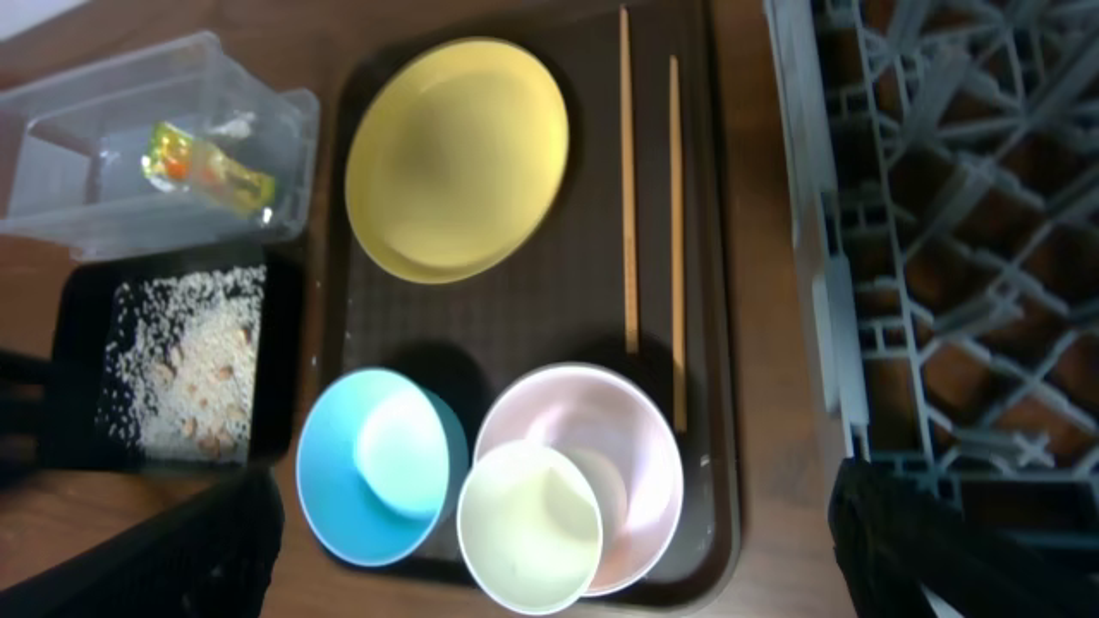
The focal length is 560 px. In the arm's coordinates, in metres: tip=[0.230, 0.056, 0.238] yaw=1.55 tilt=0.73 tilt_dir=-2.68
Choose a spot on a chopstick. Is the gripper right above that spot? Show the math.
Chopstick: at (624, 36)
Spot straight below the gripper: (712, 450)
Offset right in the picture ≈ -0.043 m
Offset up in the picture ≈ 0.273 m
Picture right, in the arm's axes = (cos(yaw), sin(yaw)) = (cos(1.55), sin(1.55)) = (0.021, 1.000)
Picture up, in the arm's axes = (-sin(yaw), cos(yaw)) = (-1.000, 0.021)
Move = offset right * picture right + offset up * picture up = -0.043 * (0.021, 1.000) + 0.273 * (-1.000, 0.021) = (-0.274, -0.037) m
New position = tip + move = (0.230, 0.056) + (-0.274, -0.037) = (-0.044, 0.019) m
Distance to move = sqrt((-0.274)^2 + (-0.037)^2) = 0.276 m
Lined up (within 0.02 m)? 0.276 >= 0.02, so no
